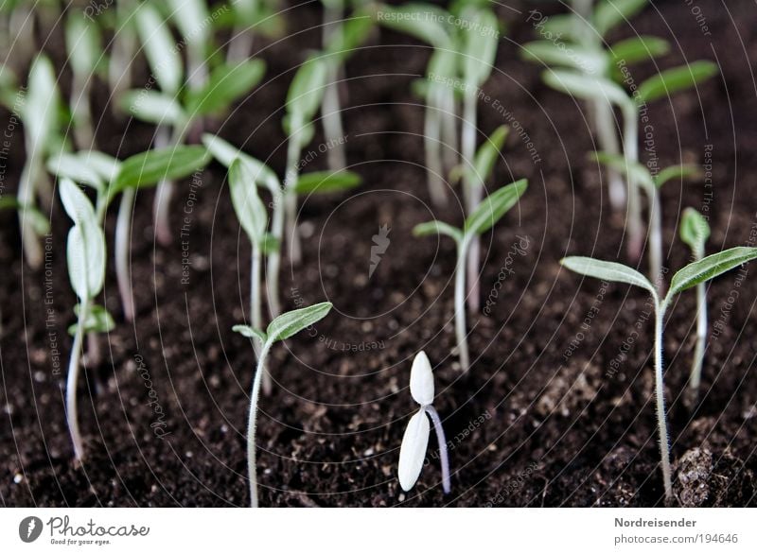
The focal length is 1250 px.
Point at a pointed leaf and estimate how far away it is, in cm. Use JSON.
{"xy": [607, 271], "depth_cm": 21.7}
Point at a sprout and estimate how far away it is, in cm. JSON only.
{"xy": [85, 291], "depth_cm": 22.8}
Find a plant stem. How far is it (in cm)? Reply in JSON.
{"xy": [471, 193], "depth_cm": 29.4}
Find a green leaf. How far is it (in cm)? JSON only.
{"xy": [159, 166], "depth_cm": 24.0}
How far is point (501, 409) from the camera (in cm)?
24.5
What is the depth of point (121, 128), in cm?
32.9
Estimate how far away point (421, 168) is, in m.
0.311
